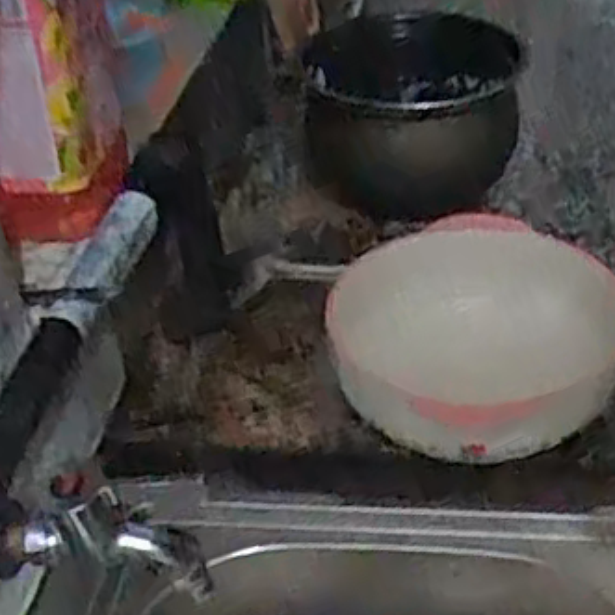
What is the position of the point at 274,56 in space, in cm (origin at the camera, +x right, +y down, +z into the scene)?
(-3.2, -26.0, 112.5)

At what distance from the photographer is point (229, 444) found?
2.345ft

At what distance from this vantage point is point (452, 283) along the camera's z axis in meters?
0.752

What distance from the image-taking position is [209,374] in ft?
2.551

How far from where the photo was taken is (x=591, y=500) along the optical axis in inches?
26.61

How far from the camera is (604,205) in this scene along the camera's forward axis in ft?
3.047

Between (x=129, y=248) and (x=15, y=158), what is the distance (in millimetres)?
91

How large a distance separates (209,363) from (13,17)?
28.1 cm

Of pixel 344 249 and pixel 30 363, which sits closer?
pixel 30 363

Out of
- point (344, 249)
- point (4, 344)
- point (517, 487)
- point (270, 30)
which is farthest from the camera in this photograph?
point (270, 30)

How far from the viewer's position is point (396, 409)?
0.629 meters

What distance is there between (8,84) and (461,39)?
0.496m

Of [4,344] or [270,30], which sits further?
[270,30]

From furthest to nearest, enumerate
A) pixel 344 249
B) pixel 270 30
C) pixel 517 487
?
pixel 270 30, pixel 344 249, pixel 517 487

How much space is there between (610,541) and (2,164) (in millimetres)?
458

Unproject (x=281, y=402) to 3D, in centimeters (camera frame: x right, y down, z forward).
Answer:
(-1.8, 6.8, 74.8)

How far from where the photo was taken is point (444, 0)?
167.2 centimetres

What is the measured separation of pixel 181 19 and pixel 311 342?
14.23 inches

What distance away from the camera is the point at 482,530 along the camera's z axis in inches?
25.41

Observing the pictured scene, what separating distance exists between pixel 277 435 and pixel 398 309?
0.123 meters

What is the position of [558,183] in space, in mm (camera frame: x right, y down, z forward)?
(230, -113, 949)

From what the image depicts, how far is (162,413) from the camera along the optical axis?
0.740 meters

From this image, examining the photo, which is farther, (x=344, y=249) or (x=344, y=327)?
(x=344, y=249)
